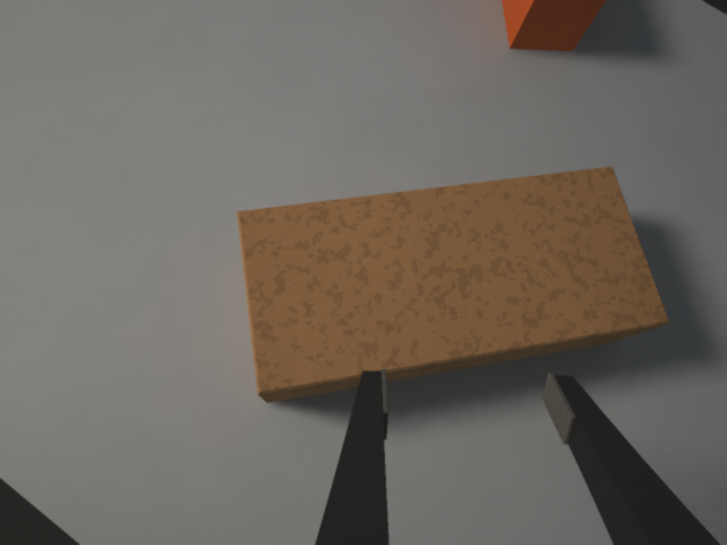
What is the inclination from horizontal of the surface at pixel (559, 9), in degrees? 90
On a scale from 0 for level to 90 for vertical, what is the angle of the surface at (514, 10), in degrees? 90
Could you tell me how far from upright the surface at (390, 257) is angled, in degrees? 90
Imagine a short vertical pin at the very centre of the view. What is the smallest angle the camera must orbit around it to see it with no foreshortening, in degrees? 71
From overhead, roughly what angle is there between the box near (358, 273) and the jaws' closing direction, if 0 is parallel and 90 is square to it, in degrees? 12
